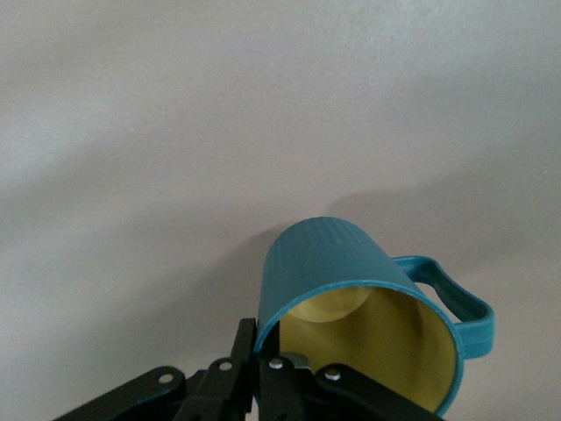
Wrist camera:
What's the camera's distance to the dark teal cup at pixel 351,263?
13.9 cm
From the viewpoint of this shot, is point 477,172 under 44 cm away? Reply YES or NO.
YES
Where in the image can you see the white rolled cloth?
The camera can't see the white rolled cloth from here.
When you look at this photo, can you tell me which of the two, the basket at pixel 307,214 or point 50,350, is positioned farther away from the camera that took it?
I don't see the basket anywhere in the frame.
